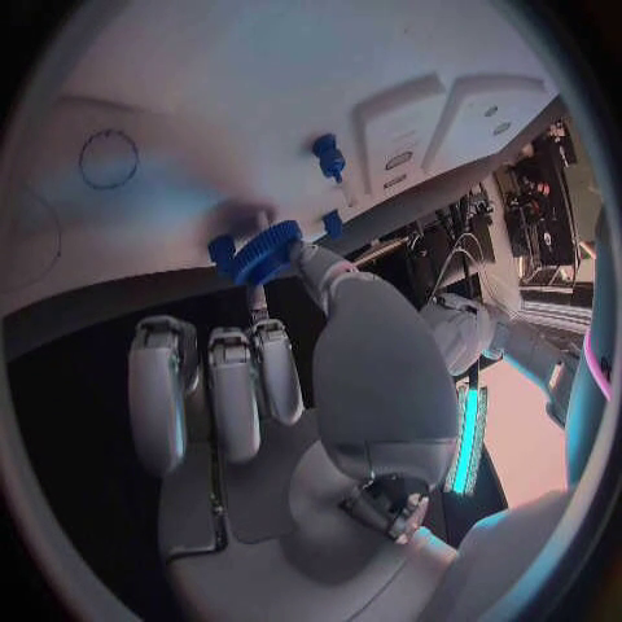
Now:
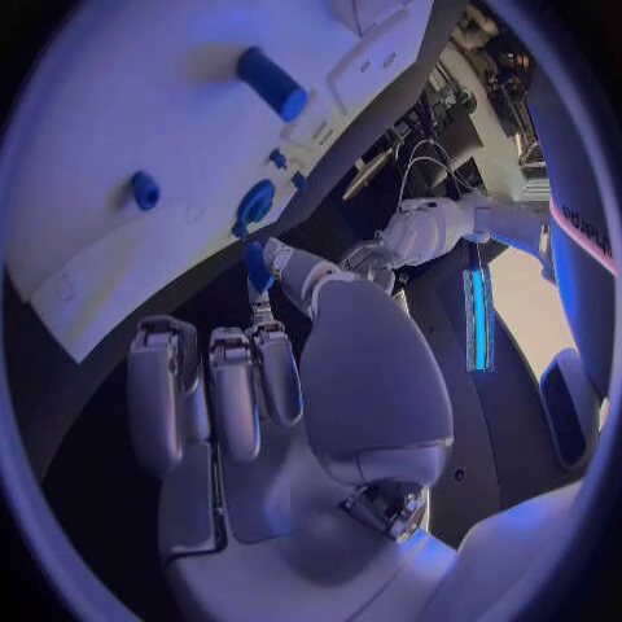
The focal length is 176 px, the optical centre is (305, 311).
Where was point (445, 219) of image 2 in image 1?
[481, 334]
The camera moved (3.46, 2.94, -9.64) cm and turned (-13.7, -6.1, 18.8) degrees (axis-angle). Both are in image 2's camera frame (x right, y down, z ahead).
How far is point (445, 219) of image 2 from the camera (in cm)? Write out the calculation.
Match in image 1: (481, 334)
Lens distortion: too large to triangulate
Depth ≈ 26.5 cm
